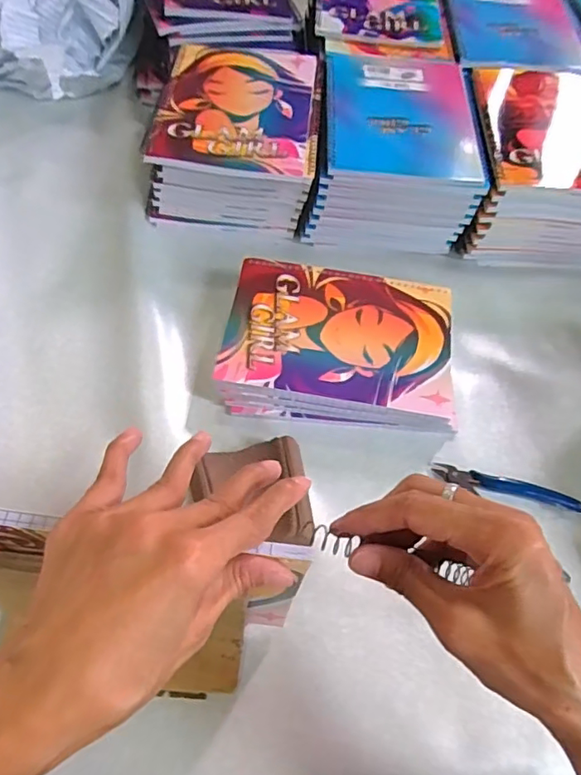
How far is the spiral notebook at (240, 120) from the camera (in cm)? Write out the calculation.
Edge pixels: (156, 104), (312, 120)
Physical size ≈ 15.6 cm
Size in pixels = √((312 - 156)² + (120 - 104)²) = 157 px
Focal length ≈ 550 px
Depth = focal length · physical size / size in pixels = 550 · 15.6 / 157 = 54.6 cm
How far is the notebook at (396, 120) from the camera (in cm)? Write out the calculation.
Edge pixels: (326, 120), (473, 120)
Physical size ≈ 14.9 cm
Size in pixels = 473 - 326 = 147 px
Depth = focal length · physical size / size in pixels = 550 · 14.9 / 147 = 55.7 cm
